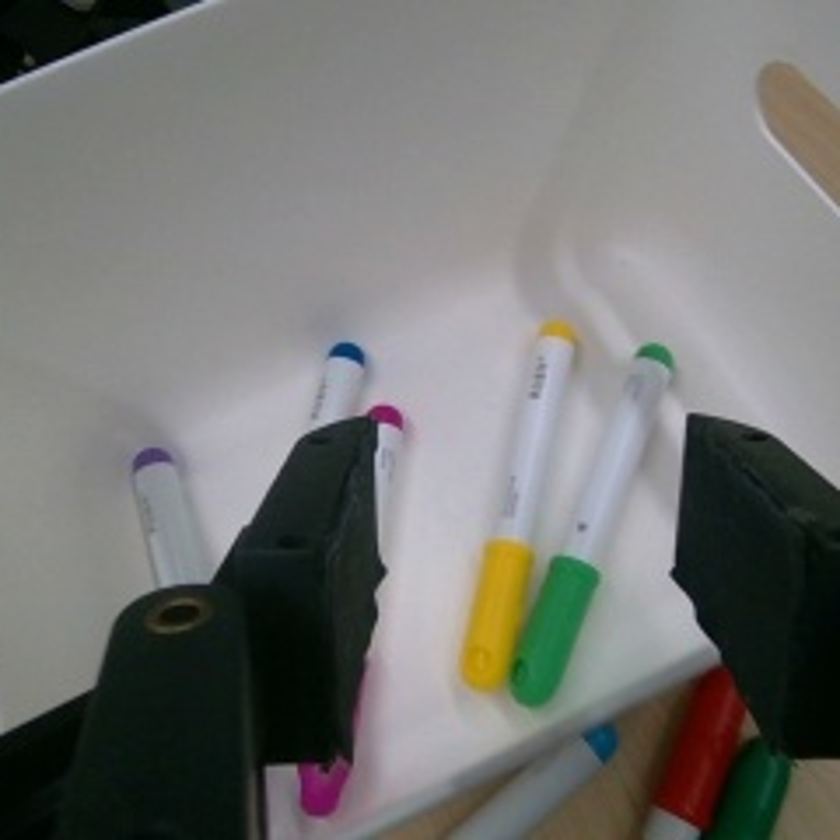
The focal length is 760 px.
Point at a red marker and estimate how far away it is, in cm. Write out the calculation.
Location: (705, 750)
Opposite edges: (673, 749), (725, 768)
Size in pixels = sqrt((725 - 673)^2 + (768 - 749)^2) = 55 px
Physical size: about 1.6 cm
Distance from the camera = focal length * physical size / size in pixels = 760 * 1.6 / 55 = 22.1 cm
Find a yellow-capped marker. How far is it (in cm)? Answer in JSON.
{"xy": [498, 607], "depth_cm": 24.6}
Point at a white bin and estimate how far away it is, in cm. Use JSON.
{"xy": [54, 288], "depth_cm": 22.5}
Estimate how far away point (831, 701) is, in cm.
7.5
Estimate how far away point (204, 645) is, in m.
0.064
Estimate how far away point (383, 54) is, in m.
0.214
